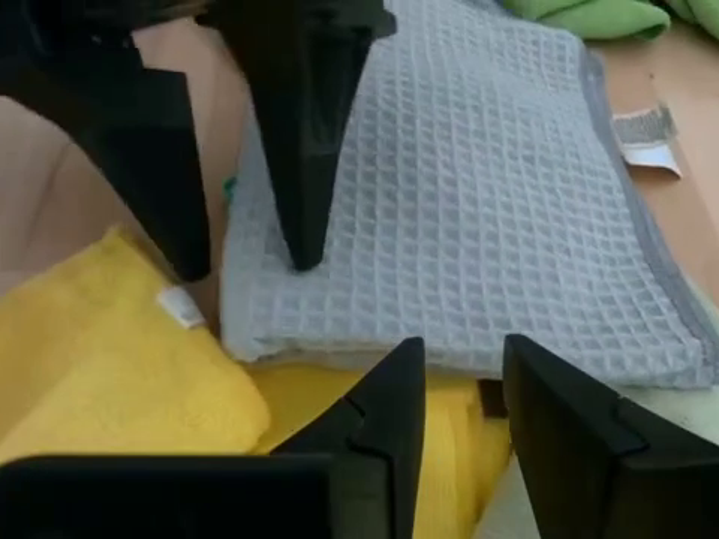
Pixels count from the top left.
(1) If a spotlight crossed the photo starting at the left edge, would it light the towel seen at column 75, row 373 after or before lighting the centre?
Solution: before
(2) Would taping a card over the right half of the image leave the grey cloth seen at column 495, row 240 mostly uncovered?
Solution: no
